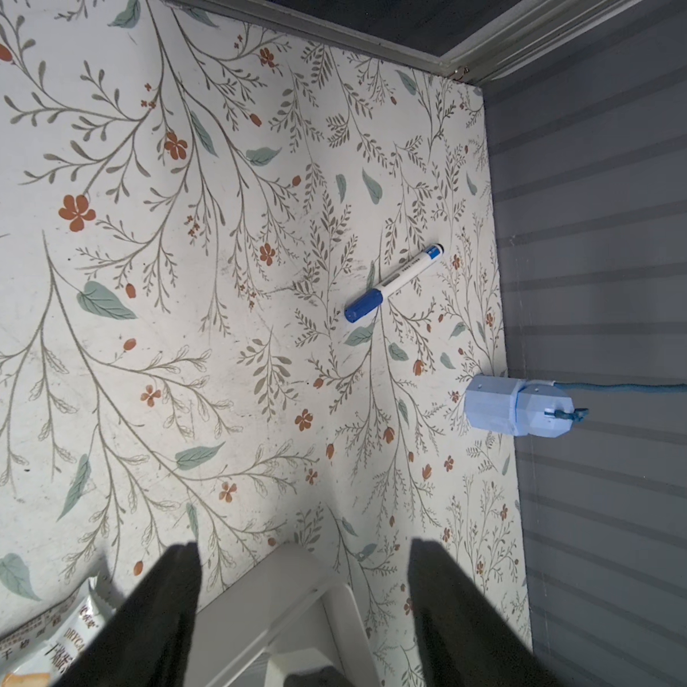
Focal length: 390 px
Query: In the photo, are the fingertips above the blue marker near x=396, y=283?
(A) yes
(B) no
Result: B
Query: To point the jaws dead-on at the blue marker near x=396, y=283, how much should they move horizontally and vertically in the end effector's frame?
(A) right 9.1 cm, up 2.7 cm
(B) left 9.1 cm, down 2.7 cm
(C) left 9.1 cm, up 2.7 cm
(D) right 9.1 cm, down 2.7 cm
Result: D
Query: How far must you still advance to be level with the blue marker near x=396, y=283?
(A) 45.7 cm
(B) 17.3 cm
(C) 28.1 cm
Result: C
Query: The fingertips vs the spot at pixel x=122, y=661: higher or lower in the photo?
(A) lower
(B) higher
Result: B
